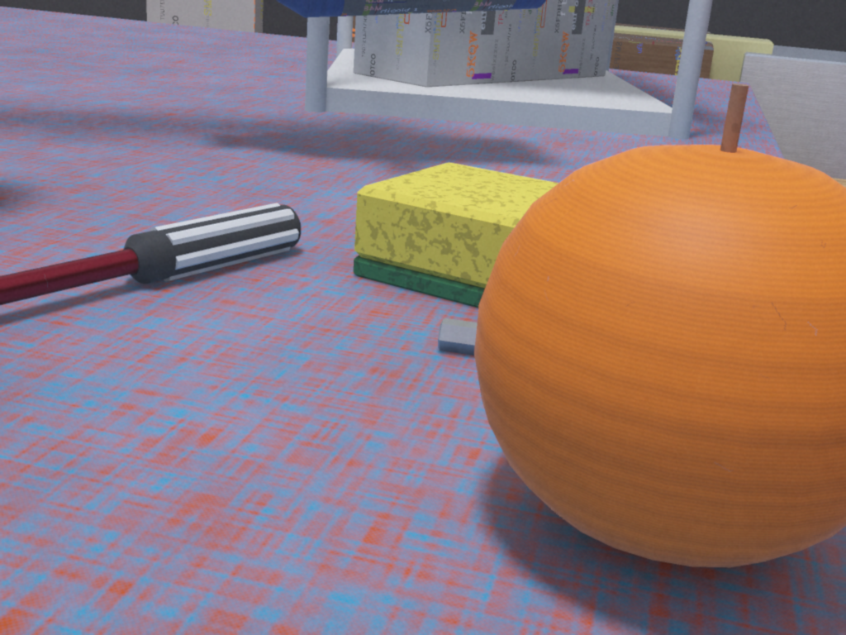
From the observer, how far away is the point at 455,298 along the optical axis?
10.80 inches

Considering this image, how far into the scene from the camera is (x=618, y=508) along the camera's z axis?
13.9cm

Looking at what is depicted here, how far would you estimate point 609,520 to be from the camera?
14.3cm

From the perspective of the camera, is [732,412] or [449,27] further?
[449,27]

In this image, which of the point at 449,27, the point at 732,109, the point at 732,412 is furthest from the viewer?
the point at 449,27

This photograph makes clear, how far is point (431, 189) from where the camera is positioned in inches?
11.22

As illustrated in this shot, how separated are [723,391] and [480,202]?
6.10 inches

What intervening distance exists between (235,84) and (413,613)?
22.64 inches

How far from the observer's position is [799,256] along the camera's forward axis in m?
0.129

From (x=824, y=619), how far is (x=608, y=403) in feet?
0.177

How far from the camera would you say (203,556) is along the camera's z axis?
0.153 metres

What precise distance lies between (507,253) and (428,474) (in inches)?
2.00

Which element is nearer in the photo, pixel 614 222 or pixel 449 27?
pixel 614 222

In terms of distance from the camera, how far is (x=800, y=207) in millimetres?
135

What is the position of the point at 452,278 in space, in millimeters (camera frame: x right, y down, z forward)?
(8, -11, 275)

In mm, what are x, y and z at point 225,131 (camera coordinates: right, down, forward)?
(-102, -96, 497)

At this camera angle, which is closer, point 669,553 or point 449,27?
point 669,553

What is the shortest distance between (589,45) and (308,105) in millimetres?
264

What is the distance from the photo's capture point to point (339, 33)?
819 mm

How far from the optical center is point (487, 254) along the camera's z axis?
0.871 ft

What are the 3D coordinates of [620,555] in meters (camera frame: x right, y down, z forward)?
(0.033, 0.040, 0.162)

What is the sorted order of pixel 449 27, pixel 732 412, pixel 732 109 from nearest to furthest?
1. pixel 732 412
2. pixel 732 109
3. pixel 449 27

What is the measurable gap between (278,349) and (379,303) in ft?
0.145
